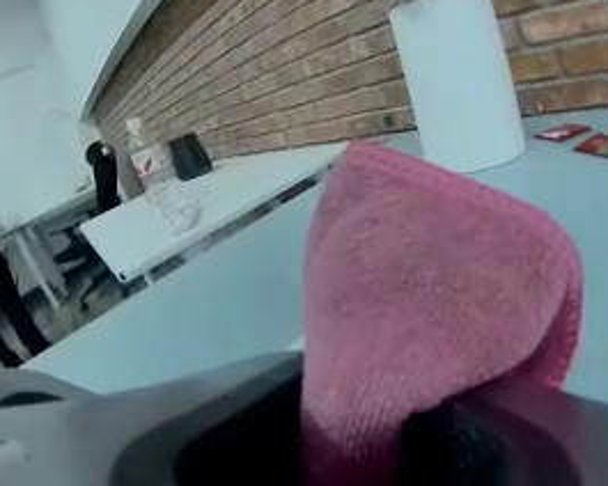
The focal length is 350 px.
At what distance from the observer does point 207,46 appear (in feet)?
3.629

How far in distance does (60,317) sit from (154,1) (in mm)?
2402

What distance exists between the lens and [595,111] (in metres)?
0.404

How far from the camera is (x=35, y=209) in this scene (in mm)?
2934

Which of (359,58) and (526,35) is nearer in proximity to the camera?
(526,35)

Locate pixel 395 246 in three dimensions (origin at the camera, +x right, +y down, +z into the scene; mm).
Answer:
(25, 1, 95)

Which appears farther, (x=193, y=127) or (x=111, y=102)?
(x=111, y=102)

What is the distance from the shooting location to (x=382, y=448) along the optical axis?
0.253 feet

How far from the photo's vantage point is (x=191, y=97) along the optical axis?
1.366m

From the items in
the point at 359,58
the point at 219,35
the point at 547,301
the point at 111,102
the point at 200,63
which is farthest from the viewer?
the point at 111,102

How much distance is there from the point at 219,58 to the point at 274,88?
0.990ft

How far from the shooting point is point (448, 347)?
0.077 meters

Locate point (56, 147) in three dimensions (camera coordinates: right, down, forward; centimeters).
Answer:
(-244.9, -83.6, 300.2)

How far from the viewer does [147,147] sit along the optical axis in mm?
711

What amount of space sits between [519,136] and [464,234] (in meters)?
0.377

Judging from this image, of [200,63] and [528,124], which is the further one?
[200,63]

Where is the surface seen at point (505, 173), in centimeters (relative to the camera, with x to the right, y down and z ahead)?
(22.8, -7.4, 34.7)

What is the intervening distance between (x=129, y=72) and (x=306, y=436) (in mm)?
2259

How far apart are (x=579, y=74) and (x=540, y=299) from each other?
0.561 m

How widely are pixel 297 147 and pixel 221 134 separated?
0.449 metres

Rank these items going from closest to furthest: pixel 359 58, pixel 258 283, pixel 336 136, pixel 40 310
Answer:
pixel 258 283
pixel 359 58
pixel 336 136
pixel 40 310

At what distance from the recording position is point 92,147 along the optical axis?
231.7 cm

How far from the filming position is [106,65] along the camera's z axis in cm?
171.5
